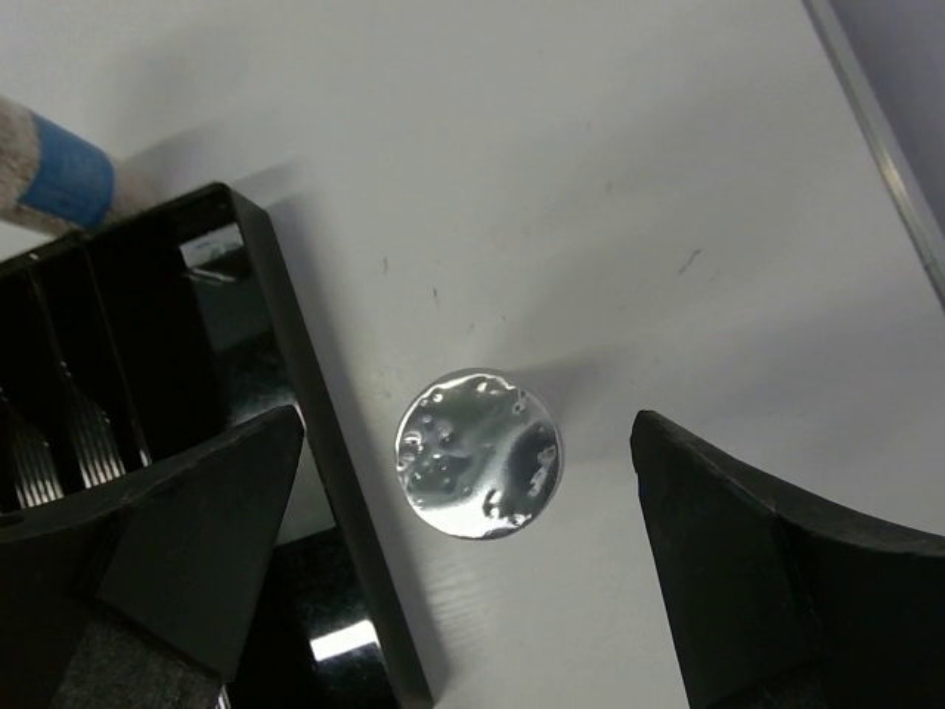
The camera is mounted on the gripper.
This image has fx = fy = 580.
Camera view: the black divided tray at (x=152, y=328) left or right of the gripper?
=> left
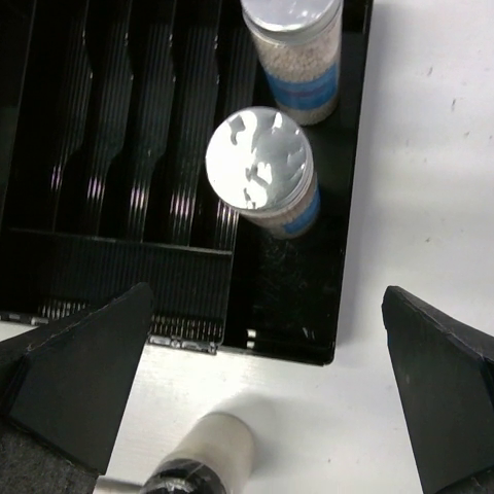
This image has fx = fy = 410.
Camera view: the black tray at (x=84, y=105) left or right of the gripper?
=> left
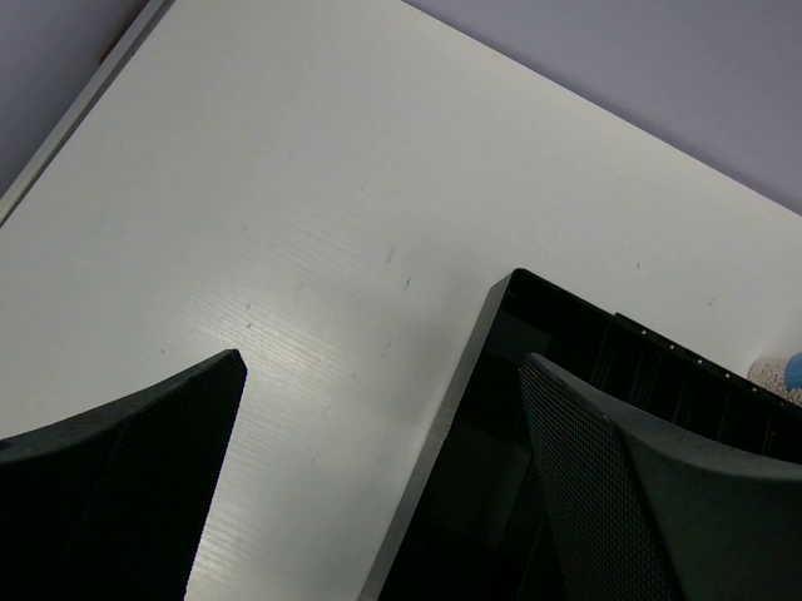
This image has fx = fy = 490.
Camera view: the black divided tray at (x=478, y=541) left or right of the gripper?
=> right
